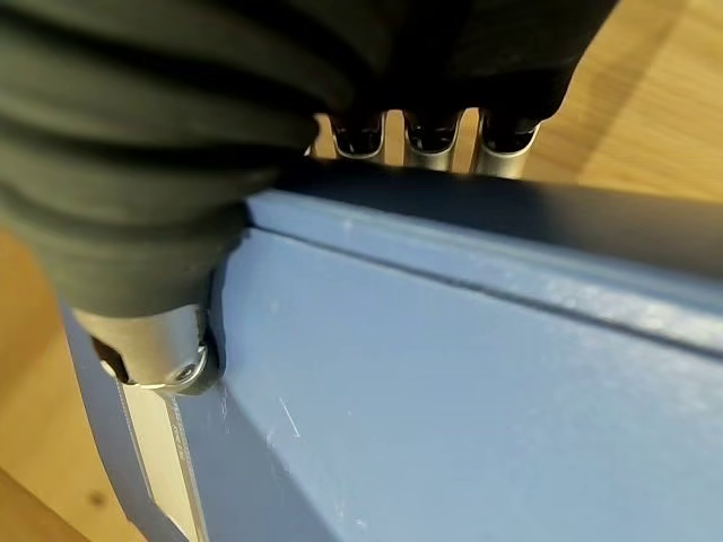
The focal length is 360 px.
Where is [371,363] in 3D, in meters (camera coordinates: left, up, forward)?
(-0.005, -0.014, 0.066)

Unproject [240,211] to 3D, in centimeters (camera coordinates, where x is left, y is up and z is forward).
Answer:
(2.1, 1.5, 7.0)

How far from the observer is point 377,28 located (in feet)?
0.179

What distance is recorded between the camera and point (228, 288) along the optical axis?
3.18 inches

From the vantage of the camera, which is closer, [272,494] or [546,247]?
[546,247]

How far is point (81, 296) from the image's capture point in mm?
67

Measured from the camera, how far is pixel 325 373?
0.242 feet

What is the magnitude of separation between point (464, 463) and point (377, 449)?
0.057 ft

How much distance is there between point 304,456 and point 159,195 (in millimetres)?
65

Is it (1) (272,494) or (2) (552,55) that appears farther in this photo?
(1) (272,494)

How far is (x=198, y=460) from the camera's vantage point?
11.3cm

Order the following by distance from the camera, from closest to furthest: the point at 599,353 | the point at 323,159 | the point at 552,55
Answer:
the point at 599,353 → the point at 552,55 → the point at 323,159

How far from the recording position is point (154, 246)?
0.198ft

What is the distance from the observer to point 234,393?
0.092m

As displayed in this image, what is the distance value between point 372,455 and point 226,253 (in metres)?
0.052

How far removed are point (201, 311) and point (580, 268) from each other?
73 millimetres

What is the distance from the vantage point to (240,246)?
0.246ft

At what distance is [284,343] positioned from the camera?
7.8cm

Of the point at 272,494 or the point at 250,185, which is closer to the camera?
the point at 250,185

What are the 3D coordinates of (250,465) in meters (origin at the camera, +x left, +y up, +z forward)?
(0.026, -0.049, 0.098)

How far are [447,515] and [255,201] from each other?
7.0cm

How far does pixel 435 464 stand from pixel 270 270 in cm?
4.9

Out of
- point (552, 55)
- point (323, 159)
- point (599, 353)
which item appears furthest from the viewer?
point (323, 159)
